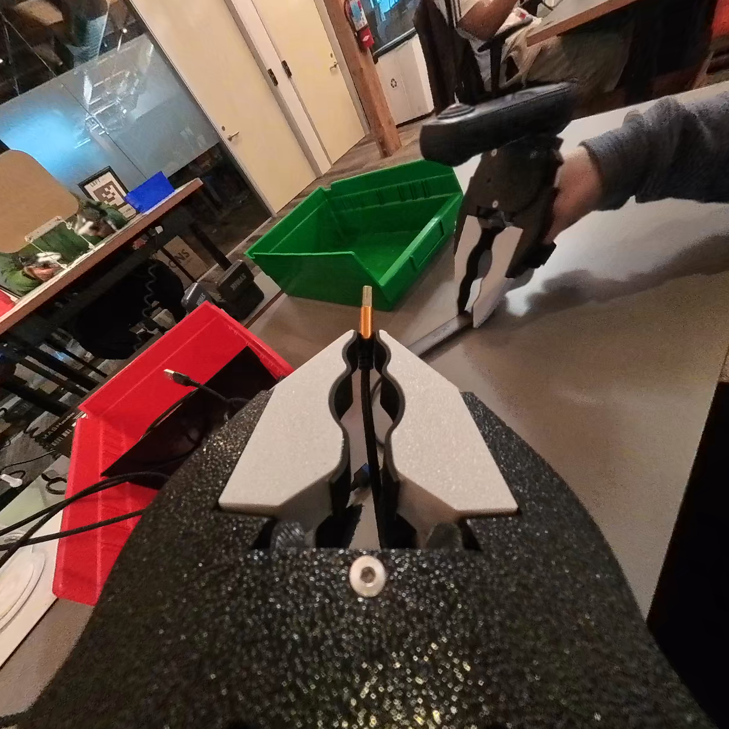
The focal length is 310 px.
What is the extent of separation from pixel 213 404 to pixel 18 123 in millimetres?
3916

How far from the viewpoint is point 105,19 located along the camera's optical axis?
8.733 feet

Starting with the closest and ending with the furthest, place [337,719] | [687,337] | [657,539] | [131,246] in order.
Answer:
[337,719] → [657,539] → [687,337] → [131,246]

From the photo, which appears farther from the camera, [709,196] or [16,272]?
[16,272]

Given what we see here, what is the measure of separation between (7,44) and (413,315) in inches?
164.73

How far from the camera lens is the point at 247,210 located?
12.716ft

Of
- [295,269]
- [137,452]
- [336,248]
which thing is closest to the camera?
[137,452]

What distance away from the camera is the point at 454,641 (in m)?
0.043

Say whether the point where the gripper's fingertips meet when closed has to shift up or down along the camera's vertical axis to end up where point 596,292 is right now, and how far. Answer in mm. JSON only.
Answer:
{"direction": "up", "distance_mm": 53}

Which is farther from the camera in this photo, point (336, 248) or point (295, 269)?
point (336, 248)

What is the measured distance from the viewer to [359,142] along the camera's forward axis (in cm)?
461.9

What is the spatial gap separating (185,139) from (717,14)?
4260 mm

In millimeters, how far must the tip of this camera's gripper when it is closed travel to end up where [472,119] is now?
167

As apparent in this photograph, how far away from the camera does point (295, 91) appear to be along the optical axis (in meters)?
3.841

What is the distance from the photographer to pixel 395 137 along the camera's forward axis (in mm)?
3375

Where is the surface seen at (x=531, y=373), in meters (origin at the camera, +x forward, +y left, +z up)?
(0.266, -0.145, -0.008)

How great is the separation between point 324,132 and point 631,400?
17.156ft

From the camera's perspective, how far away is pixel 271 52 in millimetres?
3520

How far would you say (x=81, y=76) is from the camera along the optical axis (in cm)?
264.5

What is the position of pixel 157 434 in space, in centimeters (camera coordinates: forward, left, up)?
(33.1, 22.4, -7.6)

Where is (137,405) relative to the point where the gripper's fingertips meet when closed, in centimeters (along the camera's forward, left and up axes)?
(27.7, 31.9, -7.3)

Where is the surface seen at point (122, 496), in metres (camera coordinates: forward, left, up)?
(0.310, 0.246, -0.133)

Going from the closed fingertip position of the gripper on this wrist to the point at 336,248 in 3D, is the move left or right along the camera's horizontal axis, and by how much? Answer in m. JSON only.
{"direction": "left", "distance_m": 0.056}

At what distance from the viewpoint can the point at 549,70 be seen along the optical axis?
1.436 metres

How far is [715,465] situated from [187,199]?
4.237m

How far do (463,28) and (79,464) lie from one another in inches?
82.21

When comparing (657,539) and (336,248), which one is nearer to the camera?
(657,539)
